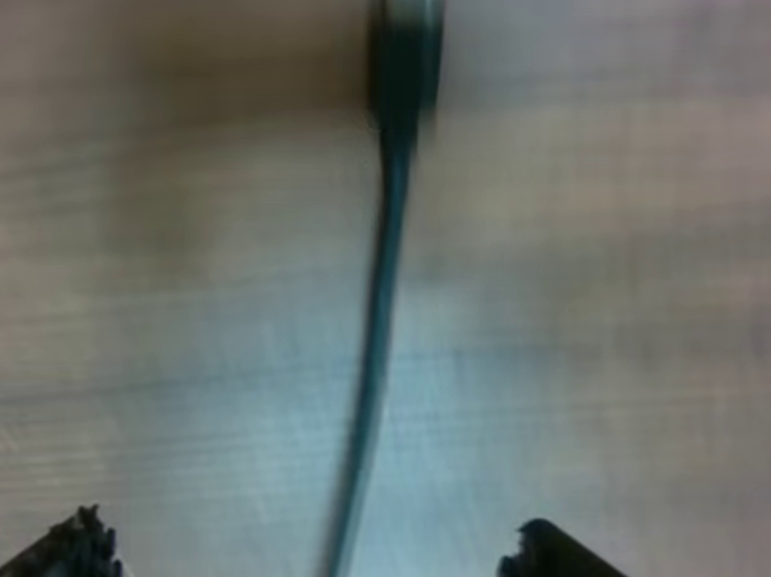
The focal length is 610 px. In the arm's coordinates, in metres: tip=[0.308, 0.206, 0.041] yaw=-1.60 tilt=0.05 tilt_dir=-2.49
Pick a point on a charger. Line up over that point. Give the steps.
Charger: pixel (375, 311)
Going straight down, the gripper lands at: (317, 385)
Gap right in the picture ≈ 0.012 m
Gap up in the picture ≈ 0.019 m
Picture right, in the arm's axes = (cos(yaw), sin(yaw)) = (cos(-1.60), sin(-1.60)) = (-0.029, -1.000)
Picture up, in the arm's axes = (-sin(yaw), cos(yaw)) = (1.000, -0.029)
Move = gap right × picture right + gap up × picture up = 0.012 × (-0.029, -1.000) + 0.019 × (1.000, -0.029) = (0.019, -0.013) m
New position = tip + move = (0.308, 0.206) + (0.019, -0.013) = (0.327, 0.193) m
Distance to move = √(0.019² + (-0.013)²) = 0.023 m
Lined up before the move (within 0.02 m)? 0.023 ≥ 0.02, so no
